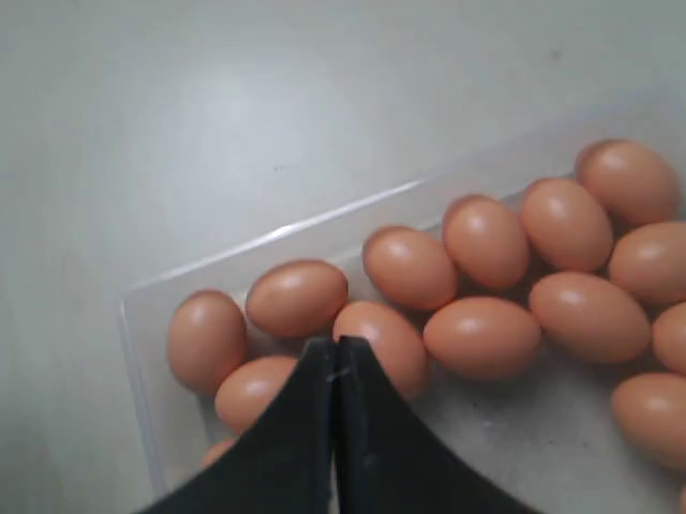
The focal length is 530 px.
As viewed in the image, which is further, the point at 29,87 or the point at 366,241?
the point at 29,87

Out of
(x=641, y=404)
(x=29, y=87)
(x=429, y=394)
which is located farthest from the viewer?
(x=29, y=87)

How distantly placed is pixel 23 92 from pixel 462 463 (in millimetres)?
440

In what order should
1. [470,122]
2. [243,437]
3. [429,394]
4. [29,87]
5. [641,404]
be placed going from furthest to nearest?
1. [29,87]
2. [470,122]
3. [429,394]
4. [641,404]
5. [243,437]

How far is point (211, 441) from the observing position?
302 millimetres

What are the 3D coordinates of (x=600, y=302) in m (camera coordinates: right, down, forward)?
(0.125, 0.033, 0.256)

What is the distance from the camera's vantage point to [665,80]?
1.127ft

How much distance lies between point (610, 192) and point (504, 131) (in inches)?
3.44

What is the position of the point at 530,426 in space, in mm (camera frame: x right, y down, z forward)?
(100, 102, 281)

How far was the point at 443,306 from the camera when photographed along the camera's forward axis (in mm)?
284

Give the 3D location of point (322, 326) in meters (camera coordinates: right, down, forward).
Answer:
(-0.010, 0.049, 0.283)

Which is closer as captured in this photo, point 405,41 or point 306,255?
point 306,255

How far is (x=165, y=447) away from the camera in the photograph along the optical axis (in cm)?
30.5

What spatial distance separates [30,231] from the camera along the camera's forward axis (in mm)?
362

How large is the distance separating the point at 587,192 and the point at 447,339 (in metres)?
0.11

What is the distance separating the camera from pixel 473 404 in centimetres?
28.8

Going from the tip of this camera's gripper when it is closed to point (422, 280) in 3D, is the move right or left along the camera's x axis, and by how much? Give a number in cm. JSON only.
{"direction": "right", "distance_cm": 4.3}

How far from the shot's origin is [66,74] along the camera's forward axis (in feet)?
1.32

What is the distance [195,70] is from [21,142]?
5.35 inches

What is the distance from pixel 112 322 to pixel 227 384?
109 mm

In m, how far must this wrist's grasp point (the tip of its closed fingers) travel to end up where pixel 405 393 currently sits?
0.15

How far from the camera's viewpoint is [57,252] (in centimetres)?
35.4

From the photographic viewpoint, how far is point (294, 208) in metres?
0.34

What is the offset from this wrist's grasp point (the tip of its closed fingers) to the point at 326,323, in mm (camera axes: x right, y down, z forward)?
(-7, 16, 163)

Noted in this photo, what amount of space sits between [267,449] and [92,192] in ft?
1.11

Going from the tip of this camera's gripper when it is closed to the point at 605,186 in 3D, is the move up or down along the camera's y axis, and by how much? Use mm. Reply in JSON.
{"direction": "up", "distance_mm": 57}

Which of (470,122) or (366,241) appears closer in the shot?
(366,241)
